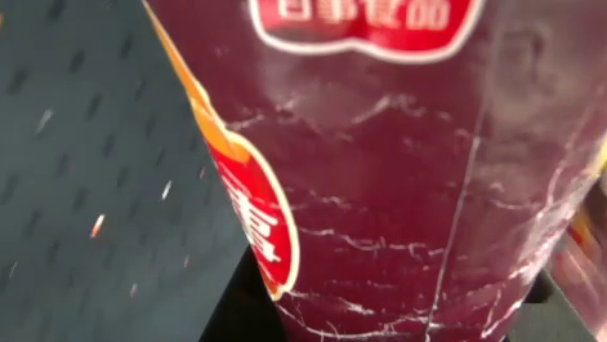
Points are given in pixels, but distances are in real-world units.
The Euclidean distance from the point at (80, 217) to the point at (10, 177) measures 4.7 centimetres.
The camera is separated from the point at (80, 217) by 25.7 centimetres.
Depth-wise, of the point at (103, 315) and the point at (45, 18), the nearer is the point at (45, 18).
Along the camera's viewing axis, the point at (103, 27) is 21.8 centimetres out.
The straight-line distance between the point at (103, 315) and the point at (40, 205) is 10.6 centimetres.
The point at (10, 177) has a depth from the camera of 21.9 centimetres.
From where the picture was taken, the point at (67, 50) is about 21.1 centimetres away.
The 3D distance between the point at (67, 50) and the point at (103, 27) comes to 2.0 centimetres.
